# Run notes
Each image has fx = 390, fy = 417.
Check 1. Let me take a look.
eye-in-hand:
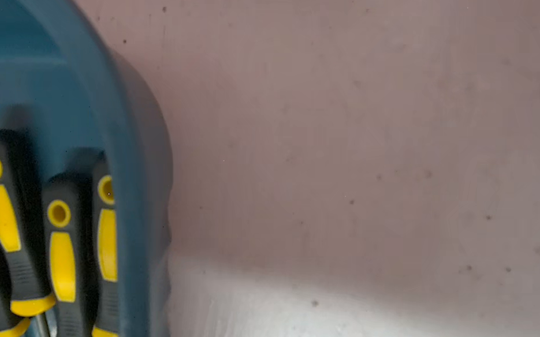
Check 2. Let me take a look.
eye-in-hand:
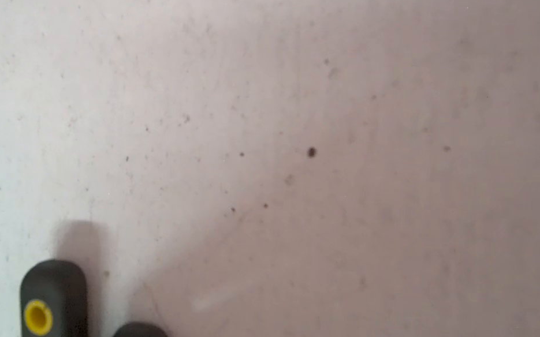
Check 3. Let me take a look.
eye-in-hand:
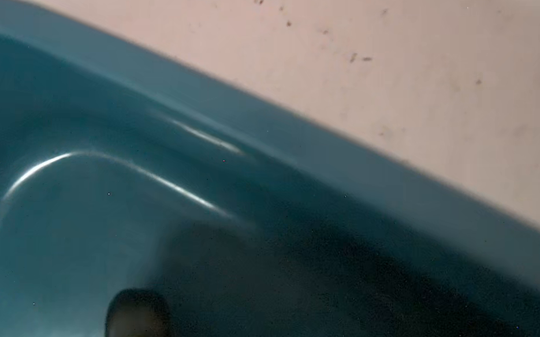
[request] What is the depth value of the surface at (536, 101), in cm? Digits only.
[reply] 11.8
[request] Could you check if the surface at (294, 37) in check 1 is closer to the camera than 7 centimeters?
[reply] no
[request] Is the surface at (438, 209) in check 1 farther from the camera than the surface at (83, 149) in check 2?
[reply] yes
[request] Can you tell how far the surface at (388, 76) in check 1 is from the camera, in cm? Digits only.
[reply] 12.0
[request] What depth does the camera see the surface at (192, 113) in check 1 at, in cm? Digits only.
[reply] 12.6
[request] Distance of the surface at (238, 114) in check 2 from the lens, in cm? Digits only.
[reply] 9.8
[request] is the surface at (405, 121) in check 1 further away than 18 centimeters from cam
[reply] no
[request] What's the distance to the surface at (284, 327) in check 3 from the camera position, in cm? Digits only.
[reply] 11.7
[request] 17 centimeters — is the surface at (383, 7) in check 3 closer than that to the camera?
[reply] yes
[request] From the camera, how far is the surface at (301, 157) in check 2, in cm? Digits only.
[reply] 9.7
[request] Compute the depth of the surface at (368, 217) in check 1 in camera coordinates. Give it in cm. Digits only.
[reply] 12.3
